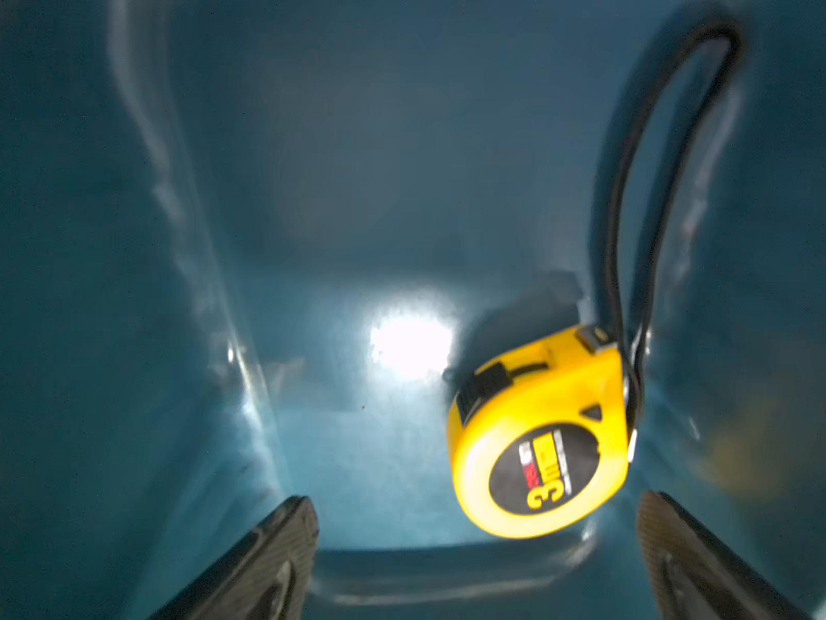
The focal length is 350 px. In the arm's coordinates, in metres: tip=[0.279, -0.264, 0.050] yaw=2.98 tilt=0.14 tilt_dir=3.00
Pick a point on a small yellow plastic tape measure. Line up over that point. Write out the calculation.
Small yellow plastic tape measure: at (539, 445)
Spot straight below the gripper: (457, 485)
Offset right in the image ≈ 0.023 m
Offset up in the image ≈ 0.013 m
Image right, in the arm's axes = (cos(yaw), sin(yaw)) = (cos(2.98), sin(2.98)) = (-0.987, 0.161)
Image up, in the arm's axes = (-sin(yaw), cos(yaw)) = (-0.161, -0.987)
Move = offset right × image right + offset up × image up = 0.023 × (-0.987, 0.161) + 0.013 × (-0.161, -0.987) = (-0.025, -0.009) m
Goal = tip + move = (0.279, -0.264) + (-0.025, -0.009) = (0.254, -0.273) m
Distance to move = √((-0.025)² + (-0.009)²) = 0.027 m
Lined up before moving (within 0.02 m)? 0.027 ≥ 0.02, so no
